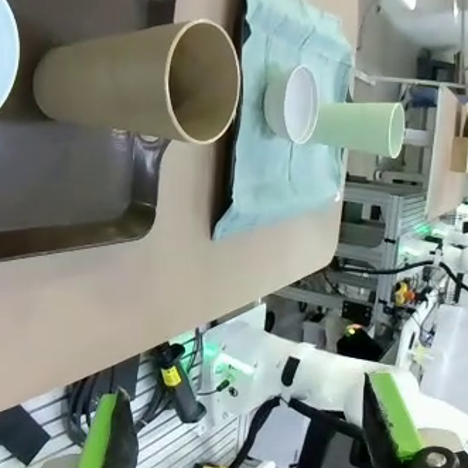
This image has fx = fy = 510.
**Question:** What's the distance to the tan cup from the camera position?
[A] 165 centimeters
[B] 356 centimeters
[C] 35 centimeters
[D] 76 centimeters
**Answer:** [C] 35 centimeters

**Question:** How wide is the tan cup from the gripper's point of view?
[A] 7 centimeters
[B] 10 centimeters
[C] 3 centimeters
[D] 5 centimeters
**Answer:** [A] 7 centimeters

